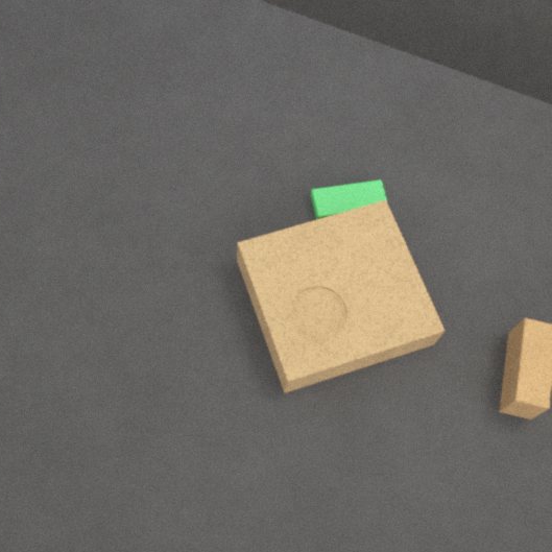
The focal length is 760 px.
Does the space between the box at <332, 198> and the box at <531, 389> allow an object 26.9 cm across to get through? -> No
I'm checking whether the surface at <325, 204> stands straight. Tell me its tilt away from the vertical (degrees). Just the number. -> 90
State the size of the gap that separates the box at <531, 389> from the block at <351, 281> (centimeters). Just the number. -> 6.1
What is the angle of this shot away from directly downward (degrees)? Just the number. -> 24
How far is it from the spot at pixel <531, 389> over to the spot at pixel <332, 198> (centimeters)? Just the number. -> 23.6
